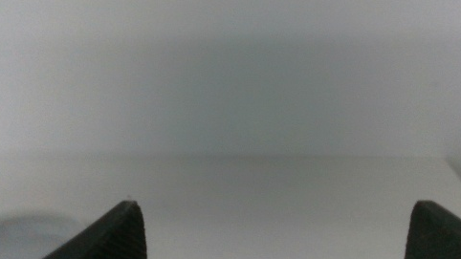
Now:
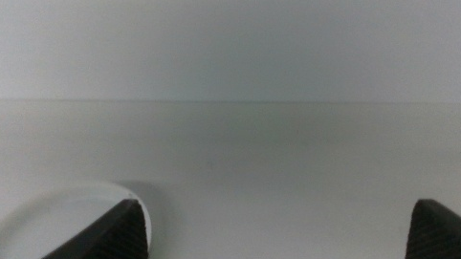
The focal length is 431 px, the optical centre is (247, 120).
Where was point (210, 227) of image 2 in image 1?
[154, 239]
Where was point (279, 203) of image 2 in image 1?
[229, 221]
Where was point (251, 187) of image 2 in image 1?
[201, 209]
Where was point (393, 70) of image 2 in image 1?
[344, 116]
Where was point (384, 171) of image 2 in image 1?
[336, 199]
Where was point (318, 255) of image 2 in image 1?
out of view
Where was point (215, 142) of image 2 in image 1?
[169, 175]
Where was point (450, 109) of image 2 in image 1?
[400, 156]
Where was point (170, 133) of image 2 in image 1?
[124, 167]
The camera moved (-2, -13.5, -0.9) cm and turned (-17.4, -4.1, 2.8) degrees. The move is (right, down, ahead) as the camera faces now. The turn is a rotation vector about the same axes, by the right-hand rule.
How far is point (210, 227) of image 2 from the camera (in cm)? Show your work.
Same point in image 1: (154, 239)
Lens distortion: small
Corrected for the turn = (154, 239) rotated by (17.4, 4.1, -2.8) degrees = (191, 108)
Disparity in y = 108 - 227 = -119 px
Pixels from centre = 108 - 120 = -12 px
Depth = (focal length × move down - pixels from centre × move ahead) / disparity = (431 × (-13.5) - (-12) × (-0.9)) / (-119) = (-5818.5 - 10.8) / (-119) = -5829.3 / (-119) = 49.0 cm
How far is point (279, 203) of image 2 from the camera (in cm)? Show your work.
Same point in image 1: (229, 221)
Lens distortion: small
Corrected for the turn = (229, 221) rotated by (17.4, 4.1, -2.8) degrees = (262, 88)
Disparity in y = 88 - 203 = -115 px
Pixels from centre = 88 - 120 = -32 px
Depth = (focal length × move down - pixels from centre × move ahead) / disparity = (431 × (-13.5) - (-32) × (-0.9)) / (-115) = (-5818.5 - 28.8) / (-115) = -5847.3 / (-115) = 50.8 cm
